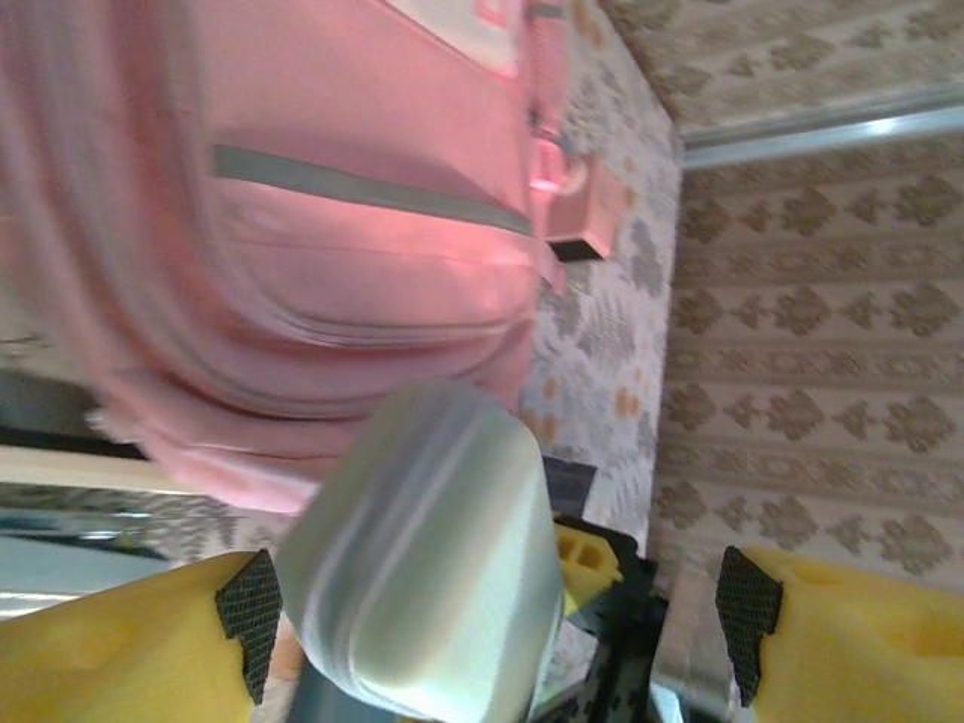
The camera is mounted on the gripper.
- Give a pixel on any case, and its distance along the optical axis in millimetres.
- (424, 559), 129mm
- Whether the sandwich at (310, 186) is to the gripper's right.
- not found
